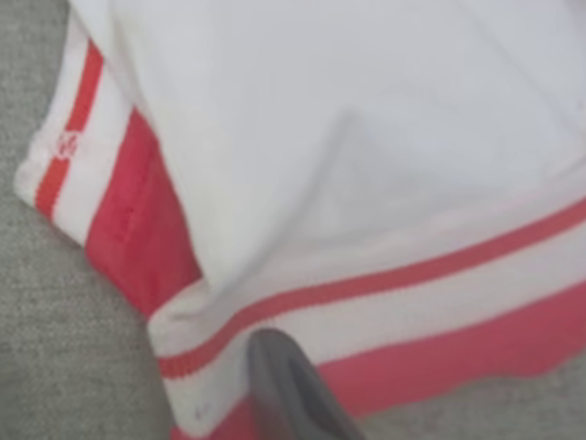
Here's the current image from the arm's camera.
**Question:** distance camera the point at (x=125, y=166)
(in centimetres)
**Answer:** 11.6 cm, roughly.

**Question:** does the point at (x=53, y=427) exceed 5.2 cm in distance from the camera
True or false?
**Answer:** True

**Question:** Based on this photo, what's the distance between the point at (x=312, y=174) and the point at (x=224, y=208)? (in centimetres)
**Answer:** Approximately 1.6 cm.

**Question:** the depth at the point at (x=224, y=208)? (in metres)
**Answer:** The camera is 0.110 m from the point at (x=224, y=208).

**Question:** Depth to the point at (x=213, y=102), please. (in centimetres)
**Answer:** Roughly 11.8 cm from the viewpoint.

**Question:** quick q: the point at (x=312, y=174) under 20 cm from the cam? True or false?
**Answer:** True

